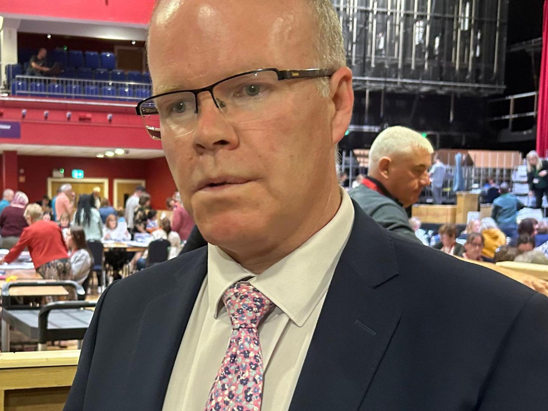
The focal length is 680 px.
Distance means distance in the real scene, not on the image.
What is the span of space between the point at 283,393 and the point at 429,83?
1811cm

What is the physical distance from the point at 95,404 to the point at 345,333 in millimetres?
418

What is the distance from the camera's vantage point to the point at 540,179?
12.9 meters

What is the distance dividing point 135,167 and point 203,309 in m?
20.7

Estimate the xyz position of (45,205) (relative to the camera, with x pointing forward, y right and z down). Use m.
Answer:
(13.53, -4.63, 0.00)

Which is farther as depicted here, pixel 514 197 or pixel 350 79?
pixel 514 197

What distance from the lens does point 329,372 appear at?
0.84m

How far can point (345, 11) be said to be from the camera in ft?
58.4

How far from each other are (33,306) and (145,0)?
12763 mm

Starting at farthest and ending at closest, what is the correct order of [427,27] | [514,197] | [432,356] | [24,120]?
[427,27]
[24,120]
[514,197]
[432,356]

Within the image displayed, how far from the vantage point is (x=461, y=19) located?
60.7 ft

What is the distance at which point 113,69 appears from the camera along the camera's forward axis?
62.9ft

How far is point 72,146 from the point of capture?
1606 cm

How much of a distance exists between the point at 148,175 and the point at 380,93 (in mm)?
7637

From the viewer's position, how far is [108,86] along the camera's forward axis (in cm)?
1784

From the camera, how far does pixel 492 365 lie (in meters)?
0.80

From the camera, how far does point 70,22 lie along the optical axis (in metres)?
17.2

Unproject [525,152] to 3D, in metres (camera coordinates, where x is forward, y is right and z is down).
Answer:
(18.98, 6.91, -1.46)

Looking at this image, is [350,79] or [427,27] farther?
[427,27]

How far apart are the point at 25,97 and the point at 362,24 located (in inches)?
345

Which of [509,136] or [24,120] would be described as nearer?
[24,120]

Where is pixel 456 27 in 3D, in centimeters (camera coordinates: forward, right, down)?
(1854, 494, -482)

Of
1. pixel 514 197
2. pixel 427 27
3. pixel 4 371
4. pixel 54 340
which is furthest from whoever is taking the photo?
pixel 427 27
